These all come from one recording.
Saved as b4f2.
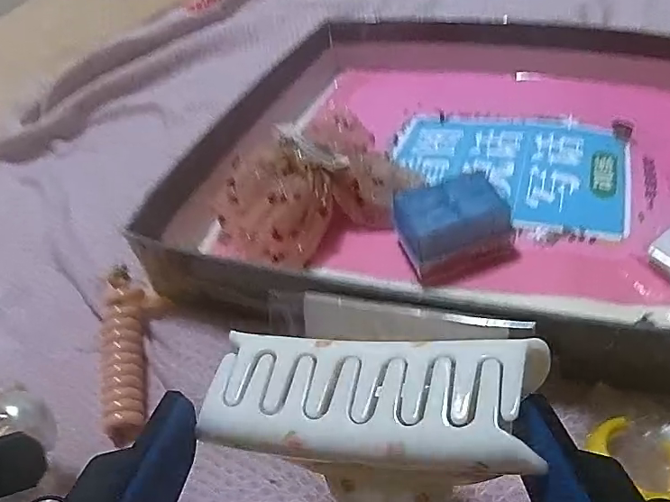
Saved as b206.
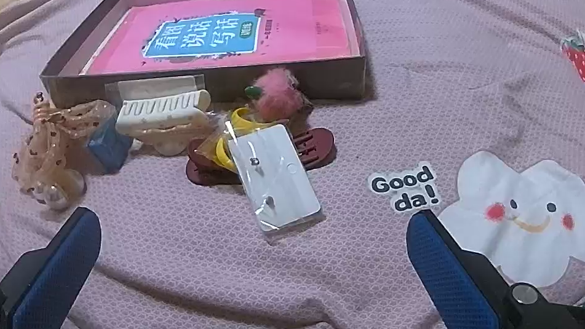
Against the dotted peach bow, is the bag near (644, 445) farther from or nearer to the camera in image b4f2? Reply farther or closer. Closer
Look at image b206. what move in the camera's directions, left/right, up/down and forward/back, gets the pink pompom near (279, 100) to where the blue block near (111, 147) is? Left by 5.1 inches, then down by 1.4 inches, then forward by 0.3 inches
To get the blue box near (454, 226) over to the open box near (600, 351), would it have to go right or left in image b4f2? Right
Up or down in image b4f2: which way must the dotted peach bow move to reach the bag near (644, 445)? Down
